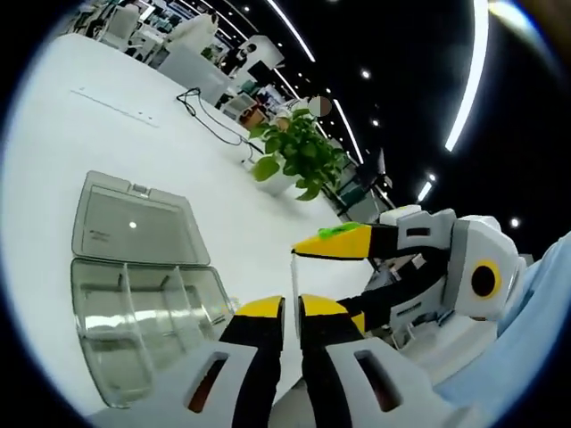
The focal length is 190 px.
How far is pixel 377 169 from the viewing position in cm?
191.3

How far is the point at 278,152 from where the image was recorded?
0.582m

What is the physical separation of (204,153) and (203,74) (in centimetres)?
74.7

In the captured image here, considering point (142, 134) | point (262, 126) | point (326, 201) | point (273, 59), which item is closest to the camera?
point (142, 134)

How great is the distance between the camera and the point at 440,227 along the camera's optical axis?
0.364ft

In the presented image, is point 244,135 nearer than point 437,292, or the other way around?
point 437,292

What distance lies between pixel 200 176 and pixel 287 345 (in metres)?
0.375

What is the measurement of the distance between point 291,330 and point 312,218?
694 mm

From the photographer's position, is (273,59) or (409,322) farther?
(273,59)

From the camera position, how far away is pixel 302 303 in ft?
0.310

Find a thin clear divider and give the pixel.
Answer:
[293, 285]

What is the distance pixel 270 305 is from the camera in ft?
0.303

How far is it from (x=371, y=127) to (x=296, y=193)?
4435 mm

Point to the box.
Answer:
(108, 358)

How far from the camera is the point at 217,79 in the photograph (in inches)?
33.55

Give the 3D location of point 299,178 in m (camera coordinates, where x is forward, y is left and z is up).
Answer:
(0.693, -0.035, 0.130)

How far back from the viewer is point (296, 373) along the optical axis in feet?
0.698

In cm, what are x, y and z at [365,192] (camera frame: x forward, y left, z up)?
(191.8, -81.6, 23.2)

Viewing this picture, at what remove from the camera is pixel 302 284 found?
0.426m
